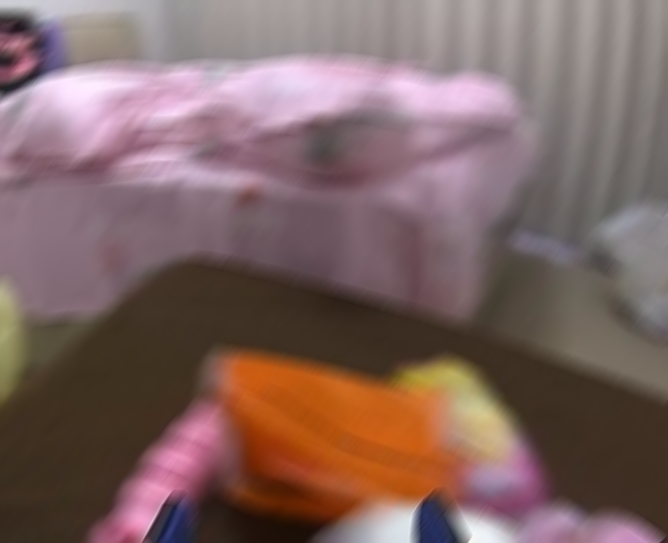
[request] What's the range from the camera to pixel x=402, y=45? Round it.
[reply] About 86 inches
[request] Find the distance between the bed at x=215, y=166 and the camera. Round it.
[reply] About 25 inches
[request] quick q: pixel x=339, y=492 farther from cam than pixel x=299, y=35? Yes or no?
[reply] No
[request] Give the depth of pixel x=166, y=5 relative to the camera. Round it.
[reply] About 103 inches
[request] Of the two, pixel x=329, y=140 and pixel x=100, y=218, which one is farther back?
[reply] Pixel x=100, y=218
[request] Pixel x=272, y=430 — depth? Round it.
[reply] About 9 inches
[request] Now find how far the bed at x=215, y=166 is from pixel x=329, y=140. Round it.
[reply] About 9 inches
